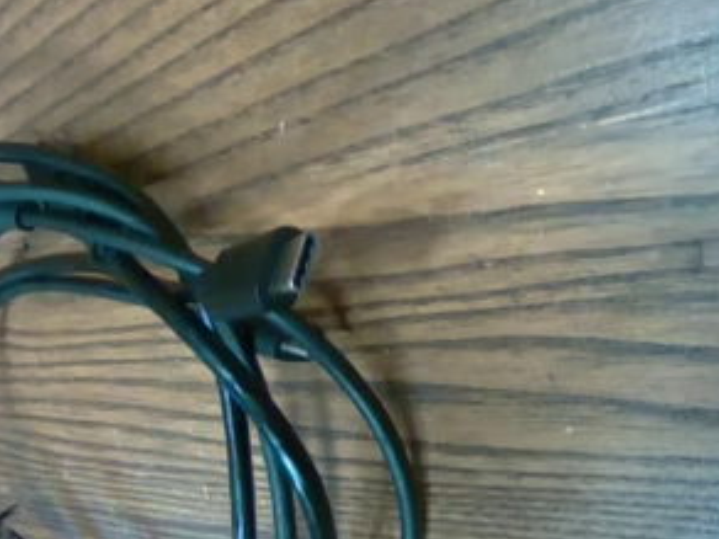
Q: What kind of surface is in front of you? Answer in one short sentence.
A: It is a brown wooden surface with dark grain lines.
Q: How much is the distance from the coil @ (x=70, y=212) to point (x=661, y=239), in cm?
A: I'd say 12.3 centimetres.
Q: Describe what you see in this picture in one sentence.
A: A bundle of dark cable with a metal-tipped connector lies on a wood-grained surface, towards the left of the view.
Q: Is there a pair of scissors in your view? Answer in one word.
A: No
